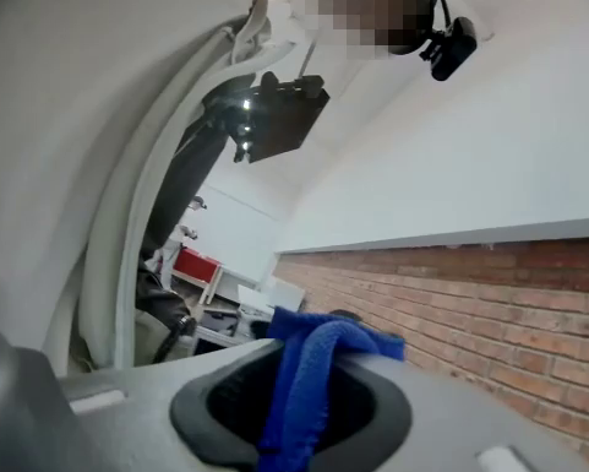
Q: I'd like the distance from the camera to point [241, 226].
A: 3.90m
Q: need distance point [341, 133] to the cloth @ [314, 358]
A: 2.77m
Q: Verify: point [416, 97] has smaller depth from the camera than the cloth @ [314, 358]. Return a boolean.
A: False
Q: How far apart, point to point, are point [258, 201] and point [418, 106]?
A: 3.45m
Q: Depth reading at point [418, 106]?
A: 1.07m
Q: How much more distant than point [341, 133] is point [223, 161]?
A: 1.71m
